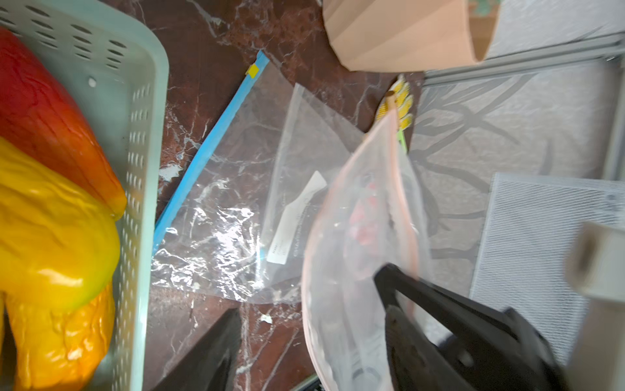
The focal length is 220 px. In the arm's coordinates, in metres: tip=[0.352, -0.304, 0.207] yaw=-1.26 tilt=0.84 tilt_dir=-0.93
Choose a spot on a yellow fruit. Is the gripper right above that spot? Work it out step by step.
Yellow fruit: at (59, 239)
Going straight down, the gripper lands at: (175, 217)
Error right in the image: about -0.072 m
Error up in the image: about 0.025 m, ignoring height (the point only appears below the landing spot because of the viewpoint)
Image right, in the arm's axes = (cos(yaw), sin(yaw)) = (cos(-1.26), sin(-1.26)) = (0.306, -0.952)
Image up, in the arm's axes = (-sin(yaw), cos(yaw)) = (0.952, 0.306)
Move = error right * image right + error up * image up = -0.072 * (0.306, -0.952) + 0.025 * (0.952, 0.306) = (0.002, 0.076) m
New position = tip + move = (0.352, -0.304) + (0.002, 0.076) = (0.354, -0.228) m
Length of the move = sqrt(0.002^2 + 0.076^2) = 0.076 m
Lined up (within 0.02 m)? 0.076 >= 0.02, so no
